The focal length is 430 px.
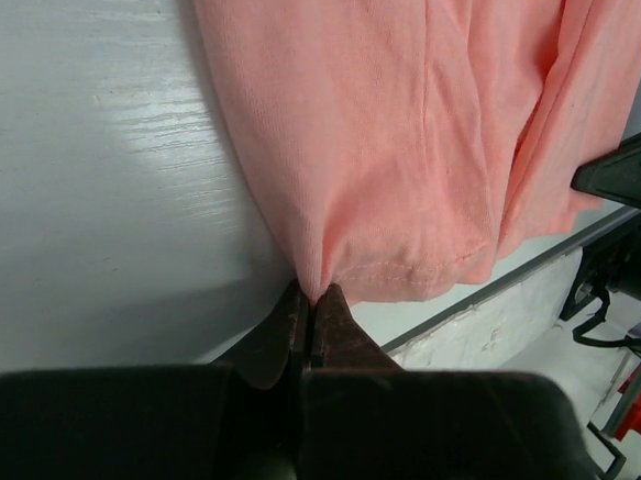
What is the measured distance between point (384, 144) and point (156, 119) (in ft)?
0.245

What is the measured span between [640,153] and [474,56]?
15.0 cm

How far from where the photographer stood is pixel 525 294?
29.8cm

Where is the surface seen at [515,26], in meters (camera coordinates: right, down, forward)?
(0.074, -0.081, 0.160)

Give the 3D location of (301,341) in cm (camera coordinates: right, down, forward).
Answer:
(-0.4, 2.2, 9.3)

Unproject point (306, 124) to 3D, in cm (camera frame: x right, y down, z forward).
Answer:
(-0.4, -3.1, 11.6)

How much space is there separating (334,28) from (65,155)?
73mm

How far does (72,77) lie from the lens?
0.274 feet

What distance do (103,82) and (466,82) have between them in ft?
0.380

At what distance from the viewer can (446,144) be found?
6.28 inches

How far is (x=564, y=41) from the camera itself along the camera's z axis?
0.581 feet

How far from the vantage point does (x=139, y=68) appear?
0.295 feet

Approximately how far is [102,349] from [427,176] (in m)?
0.118

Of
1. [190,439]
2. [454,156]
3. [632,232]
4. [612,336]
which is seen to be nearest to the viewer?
[190,439]

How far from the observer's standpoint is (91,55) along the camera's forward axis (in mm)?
84

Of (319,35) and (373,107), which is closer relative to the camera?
(319,35)

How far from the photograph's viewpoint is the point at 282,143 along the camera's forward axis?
0.371 feet

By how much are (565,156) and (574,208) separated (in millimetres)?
62

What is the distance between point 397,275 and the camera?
0.168m

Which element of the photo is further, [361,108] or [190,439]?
[361,108]

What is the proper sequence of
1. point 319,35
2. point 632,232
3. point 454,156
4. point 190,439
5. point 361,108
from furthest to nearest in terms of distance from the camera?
point 632,232
point 454,156
point 361,108
point 319,35
point 190,439

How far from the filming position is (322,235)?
0.441 feet

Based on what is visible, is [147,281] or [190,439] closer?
[190,439]
